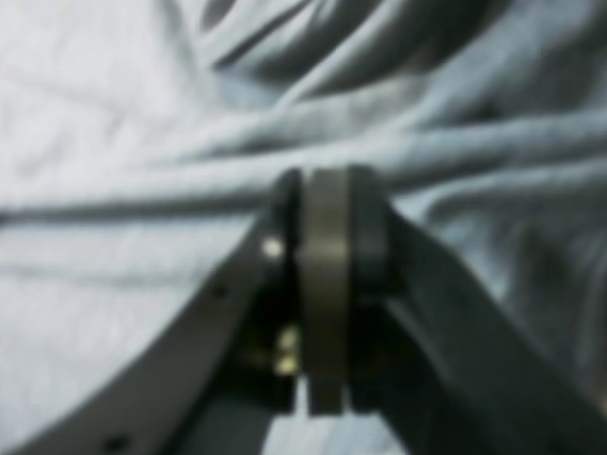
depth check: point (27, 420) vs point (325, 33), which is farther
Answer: Point (27, 420)
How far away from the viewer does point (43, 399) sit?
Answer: Approximately 11.9 in
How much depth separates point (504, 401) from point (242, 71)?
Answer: Approximately 6.0 in
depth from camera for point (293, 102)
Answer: Approximately 7.9 in
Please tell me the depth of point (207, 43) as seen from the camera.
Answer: Approximately 8.7 in
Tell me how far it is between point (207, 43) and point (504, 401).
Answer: Approximately 7.5 in
